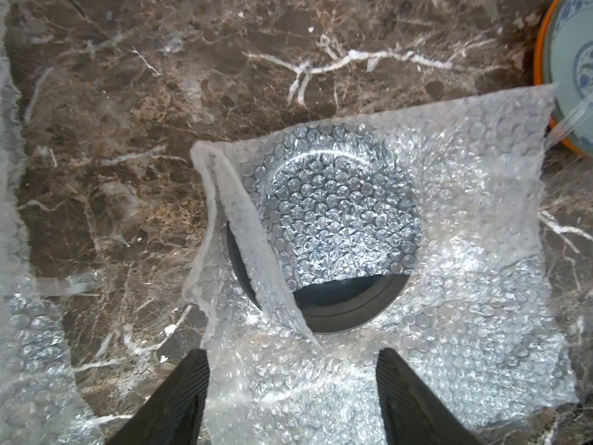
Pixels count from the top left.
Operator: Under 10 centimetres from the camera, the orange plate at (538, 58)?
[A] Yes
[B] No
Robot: B
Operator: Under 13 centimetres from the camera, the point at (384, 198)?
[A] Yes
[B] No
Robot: B
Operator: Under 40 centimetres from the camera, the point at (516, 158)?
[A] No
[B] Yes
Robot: B
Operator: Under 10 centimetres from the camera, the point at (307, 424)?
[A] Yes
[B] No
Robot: B
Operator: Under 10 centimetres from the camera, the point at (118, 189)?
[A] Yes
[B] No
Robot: B
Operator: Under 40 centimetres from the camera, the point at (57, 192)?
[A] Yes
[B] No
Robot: A
